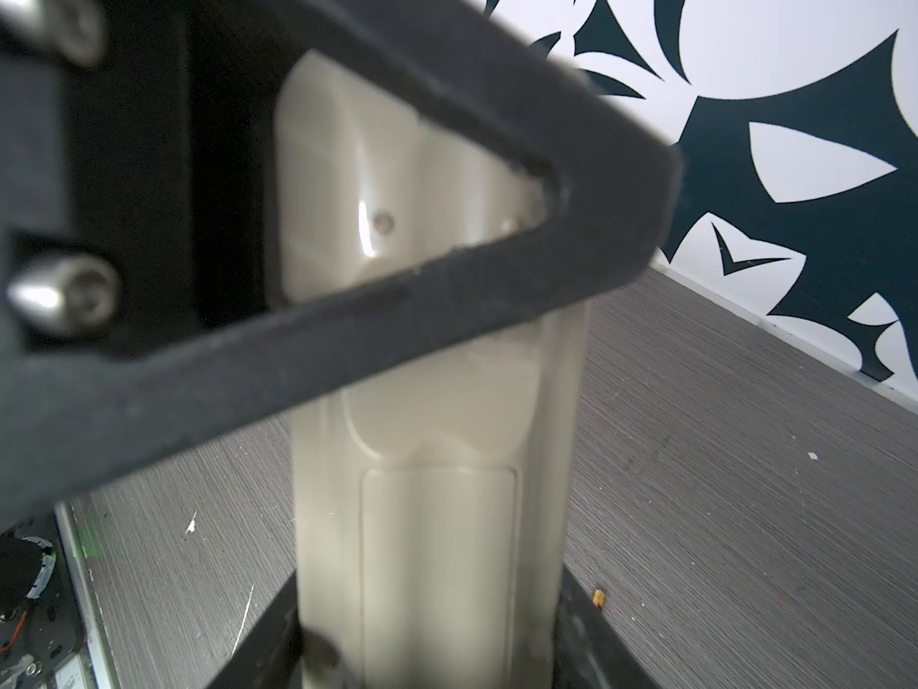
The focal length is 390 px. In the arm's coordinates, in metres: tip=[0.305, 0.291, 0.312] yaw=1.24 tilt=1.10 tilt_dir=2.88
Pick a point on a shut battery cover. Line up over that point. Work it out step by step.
Shut battery cover: at (437, 537)
Where the gripper would land: (423, 569)
Gap right in the picture ≈ 0.008 m
Gap up in the picture ≈ -0.002 m
Picture right, in the arm's axes = (cos(yaw), sin(yaw)) = (cos(1.24), sin(1.24)) = (0.325, 0.946)
Picture up, in the arm's axes = (-sin(yaw), cos(yaw)) = (-0.946, 0.325)
Move = gap right · picture right + gap up · picture up = 0.008 · (0.325, 0.946) + (-0.002) · (-0.946, 0.325) = (0.004, 0.007) m
New position = tip + move = (0.305, 0.291) + (0.004, 0.007) = (0.309, 0.298) m
Distance to move = √(0.004² + 0.007²) = 0.008 m
Already lined up (within 0.02 m)? 0.008 < 0.02, so yes
